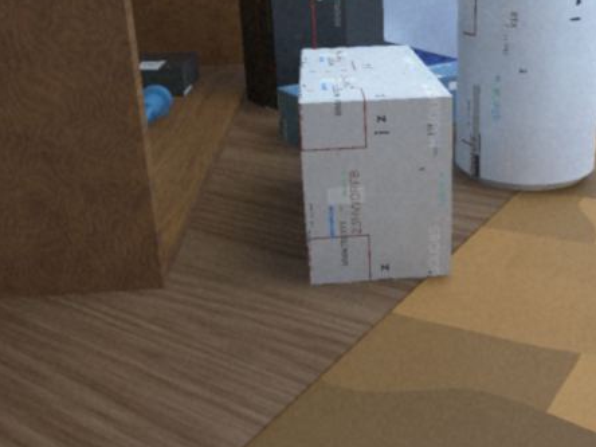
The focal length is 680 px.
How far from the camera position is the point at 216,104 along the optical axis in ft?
1.944

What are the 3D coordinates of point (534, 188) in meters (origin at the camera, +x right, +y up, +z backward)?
(0.138, 0.020, -0.386)

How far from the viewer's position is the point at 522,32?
1.144 ft

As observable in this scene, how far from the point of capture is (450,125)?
0.276 metres

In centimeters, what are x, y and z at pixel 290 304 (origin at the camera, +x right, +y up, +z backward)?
(-0.3, -3.3, -29.3)

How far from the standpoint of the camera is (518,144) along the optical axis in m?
0.374

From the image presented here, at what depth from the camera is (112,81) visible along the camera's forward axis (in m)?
0.278

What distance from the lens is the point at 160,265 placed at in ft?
1.018

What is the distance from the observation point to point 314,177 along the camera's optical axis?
0.286 m

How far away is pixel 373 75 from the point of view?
1.023 feet

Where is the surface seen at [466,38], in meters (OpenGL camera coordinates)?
(0.097, 0.106, -0.377)

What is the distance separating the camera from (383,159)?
0.282 meters
